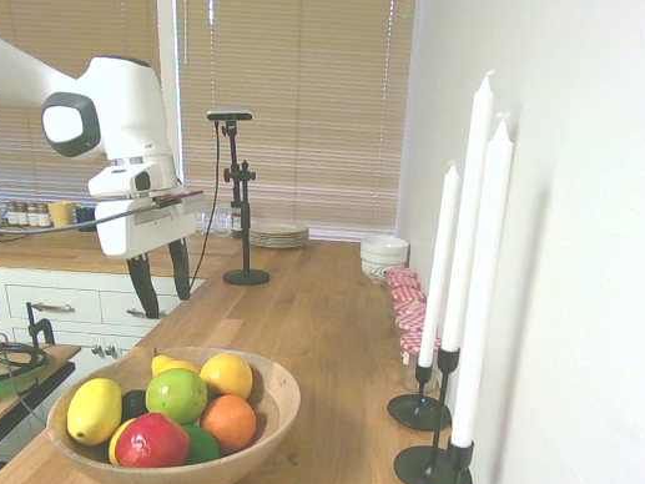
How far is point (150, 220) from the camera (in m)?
0.670
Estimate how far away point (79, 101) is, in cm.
62.9
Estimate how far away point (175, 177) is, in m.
0.687
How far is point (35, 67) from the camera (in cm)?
75.3
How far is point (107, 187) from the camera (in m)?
0.609
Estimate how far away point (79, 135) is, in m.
0.639
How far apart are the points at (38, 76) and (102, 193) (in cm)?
30.8
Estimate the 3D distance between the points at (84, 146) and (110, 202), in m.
0.107
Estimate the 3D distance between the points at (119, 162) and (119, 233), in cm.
10.5
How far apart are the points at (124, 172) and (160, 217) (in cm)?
8.6
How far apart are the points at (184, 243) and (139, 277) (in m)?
0.116
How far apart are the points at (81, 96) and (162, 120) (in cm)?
10.3
